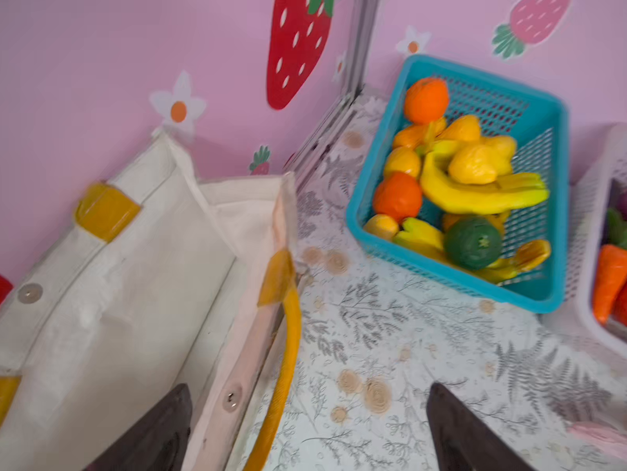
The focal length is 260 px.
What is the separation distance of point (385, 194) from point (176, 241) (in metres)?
0.28

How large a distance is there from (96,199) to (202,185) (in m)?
0.08

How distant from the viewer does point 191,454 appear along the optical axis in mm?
156

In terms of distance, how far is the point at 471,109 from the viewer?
1.580ft

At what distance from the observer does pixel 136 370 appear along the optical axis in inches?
10.74

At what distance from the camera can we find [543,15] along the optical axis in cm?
39.2

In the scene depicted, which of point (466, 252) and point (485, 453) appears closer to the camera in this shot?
point (485, 453)

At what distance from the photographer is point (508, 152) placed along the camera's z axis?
0.45m

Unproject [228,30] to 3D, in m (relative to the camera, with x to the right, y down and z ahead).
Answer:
(-0.083, -0.186, 0.264)

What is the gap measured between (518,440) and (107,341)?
1.601ft

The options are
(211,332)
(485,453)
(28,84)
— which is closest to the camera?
(485,453)

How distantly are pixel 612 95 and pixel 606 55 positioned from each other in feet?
0.20

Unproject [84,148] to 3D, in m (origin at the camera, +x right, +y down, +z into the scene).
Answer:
(-0.172, -0.061, 0.198)

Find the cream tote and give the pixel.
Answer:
[129, 285]

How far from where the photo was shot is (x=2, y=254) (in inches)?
7.03

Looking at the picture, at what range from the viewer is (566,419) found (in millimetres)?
340

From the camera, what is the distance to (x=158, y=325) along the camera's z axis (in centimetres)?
29.2

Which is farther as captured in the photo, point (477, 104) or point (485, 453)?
point (477, 104)
